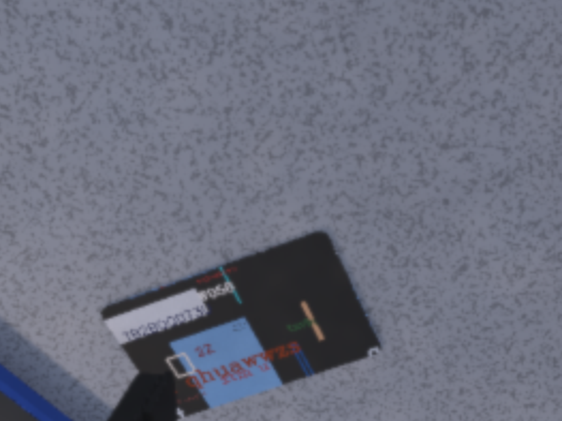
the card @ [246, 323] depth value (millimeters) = 227
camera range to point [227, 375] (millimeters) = 238
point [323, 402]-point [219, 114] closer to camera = point [219, 114]
